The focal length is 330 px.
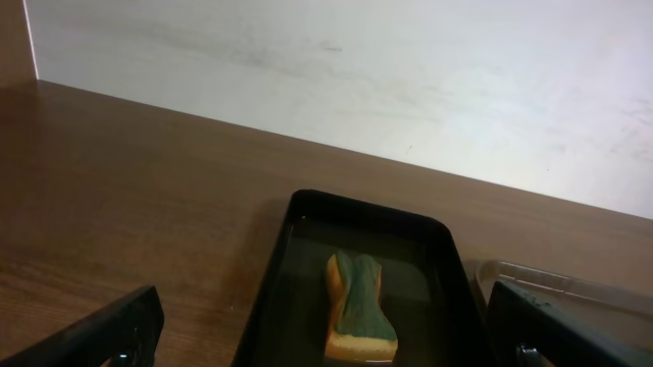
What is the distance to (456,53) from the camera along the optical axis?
538mm

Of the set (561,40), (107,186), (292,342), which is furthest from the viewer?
(561,40)

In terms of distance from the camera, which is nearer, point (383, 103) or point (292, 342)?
point (292, 342)

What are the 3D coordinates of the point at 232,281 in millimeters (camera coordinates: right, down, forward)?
(-87, 91, 306)

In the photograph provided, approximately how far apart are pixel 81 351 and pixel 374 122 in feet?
1.877

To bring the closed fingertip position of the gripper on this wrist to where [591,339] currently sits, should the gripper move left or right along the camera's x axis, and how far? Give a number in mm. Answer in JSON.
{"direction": "right", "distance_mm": 51}

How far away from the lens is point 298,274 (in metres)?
0.328

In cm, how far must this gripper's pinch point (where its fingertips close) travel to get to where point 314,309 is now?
21.8

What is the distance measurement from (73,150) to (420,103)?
1.736ft

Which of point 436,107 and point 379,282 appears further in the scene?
point 436,107

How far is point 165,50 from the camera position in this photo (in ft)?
1.846

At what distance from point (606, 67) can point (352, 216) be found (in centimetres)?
50.2

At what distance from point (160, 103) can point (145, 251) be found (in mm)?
385

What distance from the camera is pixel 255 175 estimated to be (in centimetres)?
47.8

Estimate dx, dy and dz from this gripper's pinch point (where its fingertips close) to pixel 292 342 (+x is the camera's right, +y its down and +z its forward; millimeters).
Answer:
(-26, 94, 171)

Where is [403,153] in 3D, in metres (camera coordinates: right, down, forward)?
(0.146, -0.057, 0.627)

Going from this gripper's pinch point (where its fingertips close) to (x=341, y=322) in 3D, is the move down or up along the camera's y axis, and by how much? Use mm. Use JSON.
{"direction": "down", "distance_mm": 77}

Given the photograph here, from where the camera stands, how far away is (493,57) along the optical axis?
537 millimetres

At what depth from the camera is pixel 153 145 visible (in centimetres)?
48.8

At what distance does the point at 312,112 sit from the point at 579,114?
0.467m

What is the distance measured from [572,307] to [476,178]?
0.306m

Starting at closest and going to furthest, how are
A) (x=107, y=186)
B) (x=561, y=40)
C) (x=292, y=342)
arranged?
1. (x=292, y=342)
2. (x=107, y=186)
3. (x=561, y=40)

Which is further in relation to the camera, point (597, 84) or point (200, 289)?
point (597, 84)

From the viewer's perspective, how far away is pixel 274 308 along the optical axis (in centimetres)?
28.9

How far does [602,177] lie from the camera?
626mm

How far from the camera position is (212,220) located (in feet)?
1.225

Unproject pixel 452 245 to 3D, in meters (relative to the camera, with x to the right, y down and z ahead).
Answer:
(0.139, 0.068, 0.364)
